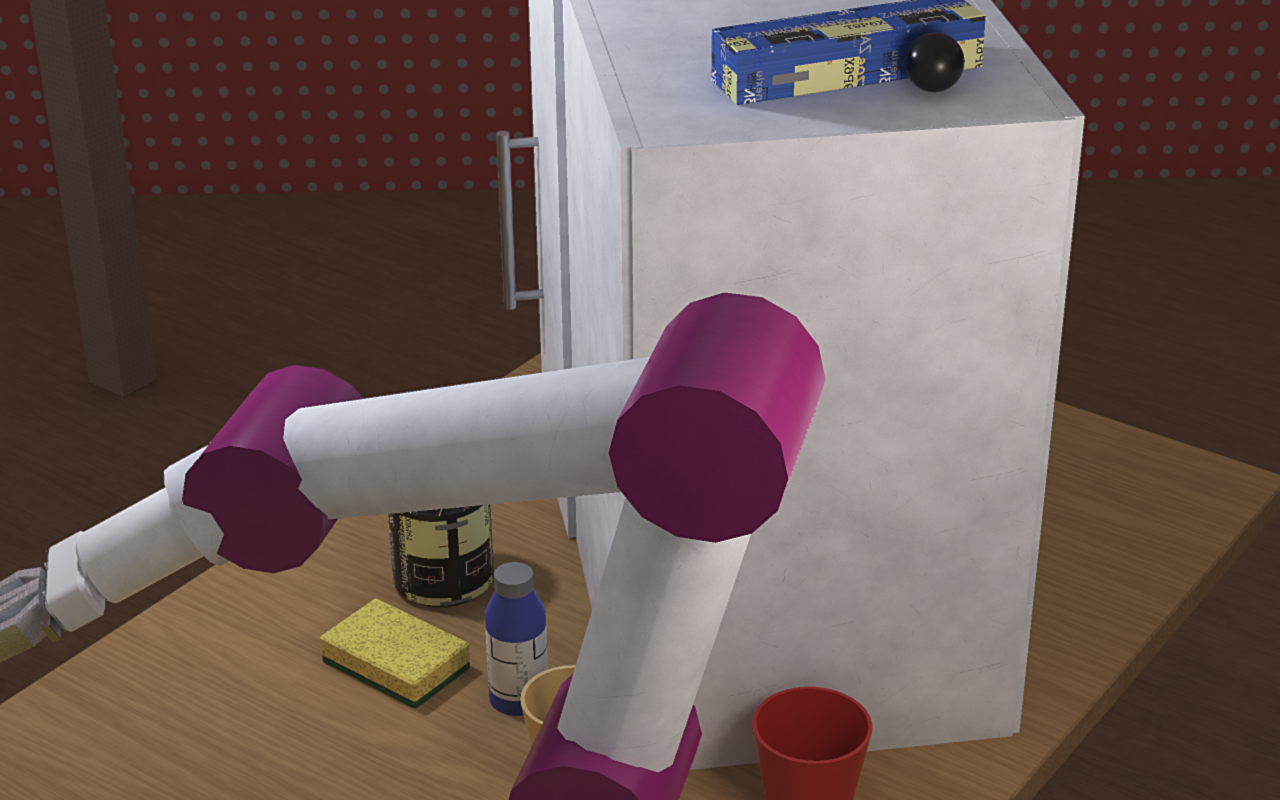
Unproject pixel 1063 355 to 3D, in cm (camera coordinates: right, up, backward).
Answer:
(77.5, 8.1, -400.5)

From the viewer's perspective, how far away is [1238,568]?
3.427 meters

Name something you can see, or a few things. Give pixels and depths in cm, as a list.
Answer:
- box [836, 48]: 146.5 cm
- ball [934, 62]: 145.0 cm

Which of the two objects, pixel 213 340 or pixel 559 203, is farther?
pixel 213 340

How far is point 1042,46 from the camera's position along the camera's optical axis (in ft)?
14.736

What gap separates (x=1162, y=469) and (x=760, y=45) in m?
0.770

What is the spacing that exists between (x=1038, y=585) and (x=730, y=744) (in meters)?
0.359

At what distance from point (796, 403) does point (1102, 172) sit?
141.47 inches

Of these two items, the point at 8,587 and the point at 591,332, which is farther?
the point at 591,332

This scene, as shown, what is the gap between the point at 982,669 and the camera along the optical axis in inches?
65.54

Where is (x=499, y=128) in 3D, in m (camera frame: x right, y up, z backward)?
(-0.293, 0.565, -4.556)

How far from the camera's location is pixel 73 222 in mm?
3757

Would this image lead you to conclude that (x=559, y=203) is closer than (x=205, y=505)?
No

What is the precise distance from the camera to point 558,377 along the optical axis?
1282 millimetres

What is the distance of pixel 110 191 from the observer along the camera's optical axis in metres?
3.716

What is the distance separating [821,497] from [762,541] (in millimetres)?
54

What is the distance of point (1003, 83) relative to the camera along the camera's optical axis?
1.489m

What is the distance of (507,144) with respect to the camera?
1856mm
